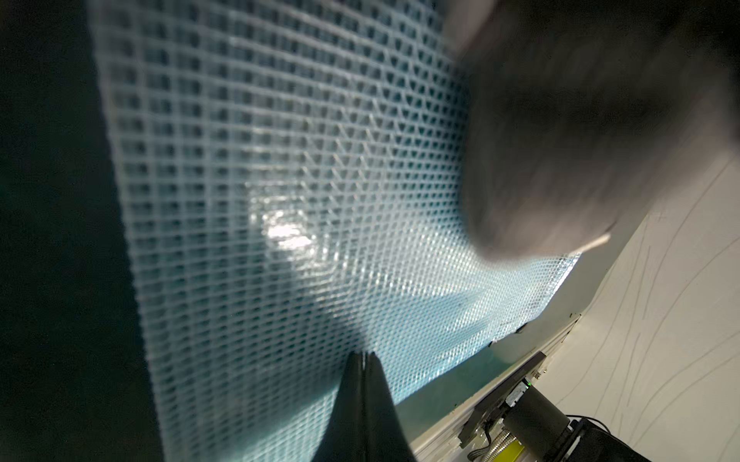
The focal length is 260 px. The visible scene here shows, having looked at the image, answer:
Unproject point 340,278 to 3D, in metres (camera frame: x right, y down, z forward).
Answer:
(-0.008, 0.014, 0.073)

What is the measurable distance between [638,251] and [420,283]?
607mm

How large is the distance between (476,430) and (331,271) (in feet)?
1.114

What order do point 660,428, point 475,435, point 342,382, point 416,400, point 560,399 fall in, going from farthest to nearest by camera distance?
1. point 560,399
2. point 660,428
3. point 475,435
4. point 416,400
5. point 342,382

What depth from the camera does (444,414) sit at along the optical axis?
0.220 m

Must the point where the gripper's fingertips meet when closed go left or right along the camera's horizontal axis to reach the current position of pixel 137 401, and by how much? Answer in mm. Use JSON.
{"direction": "left", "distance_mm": 50}

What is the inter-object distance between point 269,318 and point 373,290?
0.033 metres

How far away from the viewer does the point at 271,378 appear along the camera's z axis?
75 millimetres

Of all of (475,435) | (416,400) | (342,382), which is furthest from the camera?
(475,435)

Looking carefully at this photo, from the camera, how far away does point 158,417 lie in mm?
60

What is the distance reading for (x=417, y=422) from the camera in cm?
18.5

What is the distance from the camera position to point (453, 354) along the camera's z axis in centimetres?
15.5

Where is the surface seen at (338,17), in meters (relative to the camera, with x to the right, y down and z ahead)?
(-0.005, -0.034, 0.045)

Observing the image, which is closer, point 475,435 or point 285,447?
point 285,447

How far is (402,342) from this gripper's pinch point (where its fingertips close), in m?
0.022

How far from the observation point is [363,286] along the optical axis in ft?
0.265

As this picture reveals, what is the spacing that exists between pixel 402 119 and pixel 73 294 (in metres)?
0.066

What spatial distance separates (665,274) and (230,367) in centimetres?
67.9

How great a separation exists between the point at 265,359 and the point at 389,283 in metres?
0.042

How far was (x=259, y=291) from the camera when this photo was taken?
6.0 cm

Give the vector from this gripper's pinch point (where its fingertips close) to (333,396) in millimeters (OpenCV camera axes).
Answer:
(-13, 11, 4)

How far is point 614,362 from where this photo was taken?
0.503 metres

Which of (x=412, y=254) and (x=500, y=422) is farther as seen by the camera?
(x=500, y=422)

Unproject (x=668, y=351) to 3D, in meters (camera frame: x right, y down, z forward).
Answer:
(0.523, 0.205, 0.449)

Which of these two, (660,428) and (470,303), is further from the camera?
(660,428)

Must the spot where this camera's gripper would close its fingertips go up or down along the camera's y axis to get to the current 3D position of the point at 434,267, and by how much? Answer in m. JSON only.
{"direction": "up", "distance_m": 0.035}

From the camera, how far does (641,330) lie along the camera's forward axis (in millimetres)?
474
